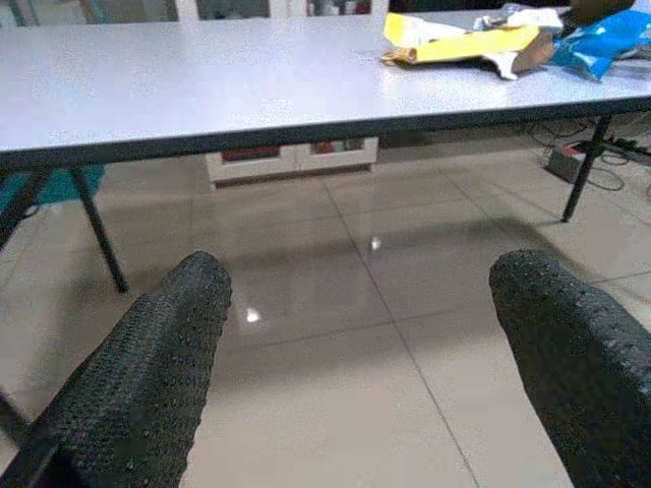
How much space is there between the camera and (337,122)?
0.403 meters

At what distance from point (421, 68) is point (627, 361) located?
56.1 cm

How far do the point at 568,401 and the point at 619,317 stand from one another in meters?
0.017

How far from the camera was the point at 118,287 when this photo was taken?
3.908ft

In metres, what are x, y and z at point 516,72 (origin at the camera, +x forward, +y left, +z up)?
(0.537, -0.250, 0.226)

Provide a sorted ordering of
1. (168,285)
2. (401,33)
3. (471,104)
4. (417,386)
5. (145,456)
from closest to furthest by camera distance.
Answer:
(145,456)
(168,285)
(471,104)
(401,33)
(417,386)

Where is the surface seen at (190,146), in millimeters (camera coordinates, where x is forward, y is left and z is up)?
(389, 130, 92)

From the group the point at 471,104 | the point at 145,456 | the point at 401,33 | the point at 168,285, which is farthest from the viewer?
the point at 401,33

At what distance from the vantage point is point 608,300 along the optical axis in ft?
0.244

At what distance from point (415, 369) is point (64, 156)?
85.9 centimetres

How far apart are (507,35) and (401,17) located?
0.495 ft

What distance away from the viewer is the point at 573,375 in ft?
0.233

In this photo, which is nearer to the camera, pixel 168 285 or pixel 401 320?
pixel 168 285

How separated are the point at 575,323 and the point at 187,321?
0.234 ft

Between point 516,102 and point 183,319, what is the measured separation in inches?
18.35

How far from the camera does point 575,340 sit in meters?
0.072

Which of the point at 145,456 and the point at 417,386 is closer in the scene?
the point at 145,456

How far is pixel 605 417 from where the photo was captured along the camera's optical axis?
63 mm

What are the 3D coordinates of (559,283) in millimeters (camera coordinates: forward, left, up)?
(80, -46, -8)

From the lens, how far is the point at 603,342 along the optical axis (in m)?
0.066

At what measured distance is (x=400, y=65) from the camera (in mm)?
572

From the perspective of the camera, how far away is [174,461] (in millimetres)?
69

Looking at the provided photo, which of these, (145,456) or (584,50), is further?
(584,50)
